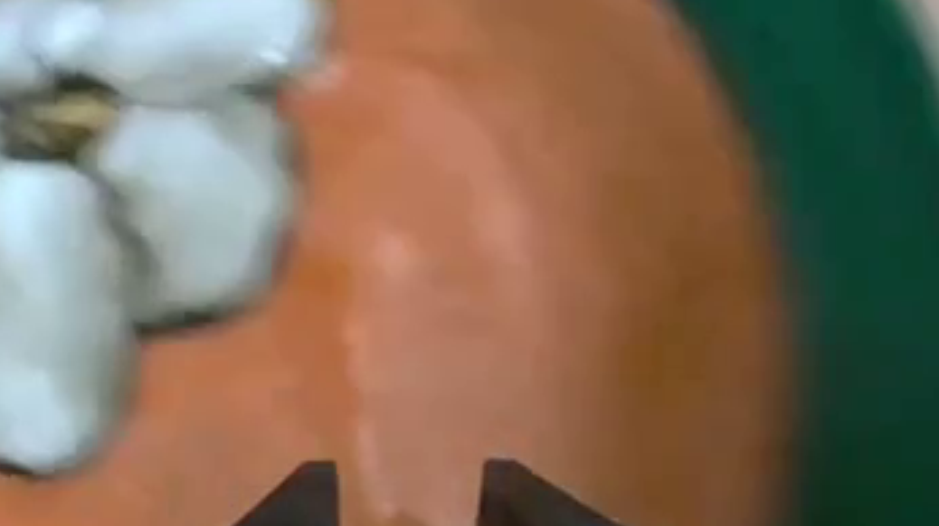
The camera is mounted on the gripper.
For the brown glazed plate at (639, 272) to line up with the gripper, a person would need to move it in this view to the left.
The sideways direction that takes the gripper away from the white flower is right.
Toward the brown glazed plate at (639, 272), the white flower must move in the image in this vertical direction: down.
